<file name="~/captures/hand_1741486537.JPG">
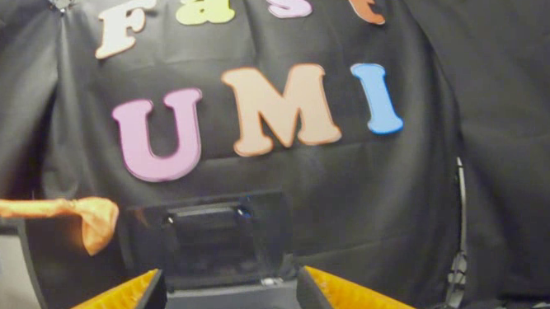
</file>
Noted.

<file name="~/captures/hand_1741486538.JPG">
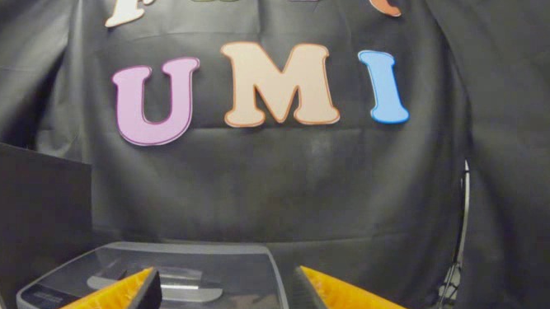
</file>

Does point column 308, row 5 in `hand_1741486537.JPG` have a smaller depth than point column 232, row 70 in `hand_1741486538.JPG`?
No.
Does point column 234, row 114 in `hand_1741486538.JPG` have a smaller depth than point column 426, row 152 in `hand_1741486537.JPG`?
Yes.
